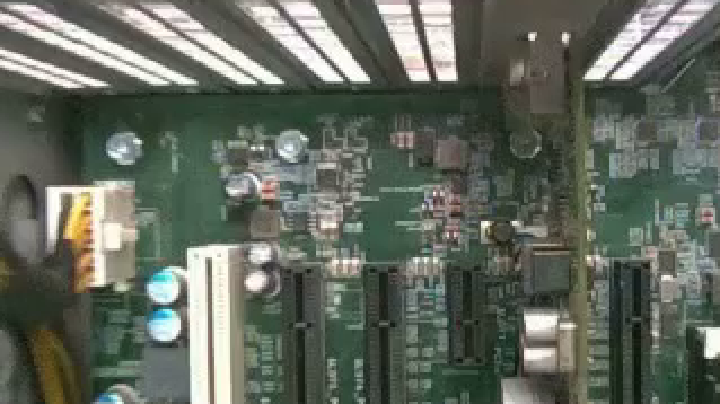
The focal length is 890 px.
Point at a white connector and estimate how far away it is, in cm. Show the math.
Position in the image: (113, 199)
Edge pixels: (91, 186), (91, 287)
Size in pixels = 287 - 186 = 101 px
Physical size ≈ 2.3 cm
Distance from the camera = focal length * physical size / size in pixels = 890 * 2.3 / 101 = 20.3 cm
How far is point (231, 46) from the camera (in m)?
0.163
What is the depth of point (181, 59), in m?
0.175
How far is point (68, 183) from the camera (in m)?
0.222
